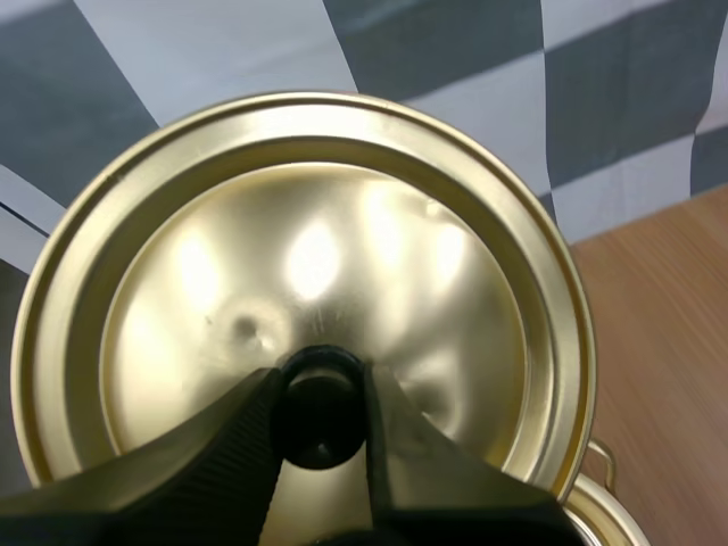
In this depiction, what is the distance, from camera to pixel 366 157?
15.2cm

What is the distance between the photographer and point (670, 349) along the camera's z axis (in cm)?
42.8

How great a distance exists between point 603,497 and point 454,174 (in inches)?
12.14

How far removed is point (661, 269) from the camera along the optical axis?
0.472m

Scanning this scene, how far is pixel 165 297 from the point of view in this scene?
0.490ft

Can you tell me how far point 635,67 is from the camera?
0.393 meters

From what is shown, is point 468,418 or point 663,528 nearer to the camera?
point 468,418

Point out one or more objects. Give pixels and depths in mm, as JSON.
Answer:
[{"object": "round gold metal lid", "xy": [340, 239], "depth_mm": 154}]

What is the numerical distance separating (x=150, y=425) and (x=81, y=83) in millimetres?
299

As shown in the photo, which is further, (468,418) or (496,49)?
(496,49)

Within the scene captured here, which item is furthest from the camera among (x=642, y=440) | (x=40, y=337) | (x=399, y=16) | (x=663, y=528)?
(x=642, y=440)

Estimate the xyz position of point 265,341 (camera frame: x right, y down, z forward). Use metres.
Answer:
(-0.036, 0.024, 0.151)

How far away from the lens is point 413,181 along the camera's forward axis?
155 mm

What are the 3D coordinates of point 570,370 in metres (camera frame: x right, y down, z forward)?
(0.067, 0.033, 0.148)

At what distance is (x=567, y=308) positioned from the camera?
14.9 cm

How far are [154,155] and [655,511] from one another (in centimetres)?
44.8

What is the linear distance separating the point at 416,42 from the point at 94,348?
12.41 inches

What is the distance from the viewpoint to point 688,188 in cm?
50.0
